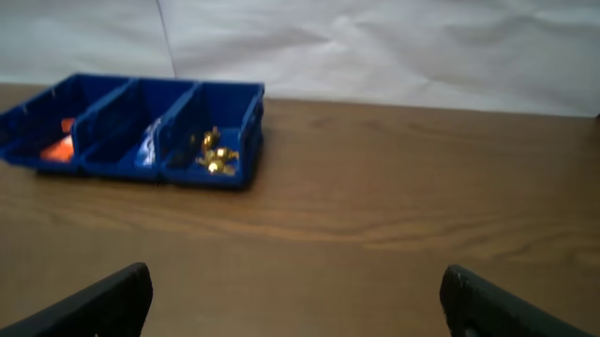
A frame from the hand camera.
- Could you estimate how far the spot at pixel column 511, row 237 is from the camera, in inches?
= 13.3
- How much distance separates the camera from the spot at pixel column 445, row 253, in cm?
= 31.8
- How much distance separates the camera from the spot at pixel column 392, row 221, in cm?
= 35.2
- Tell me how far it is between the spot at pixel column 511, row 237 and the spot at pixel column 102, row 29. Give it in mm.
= 698
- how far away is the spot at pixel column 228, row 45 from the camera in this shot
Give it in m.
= 0.533
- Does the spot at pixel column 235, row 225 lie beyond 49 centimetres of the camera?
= No
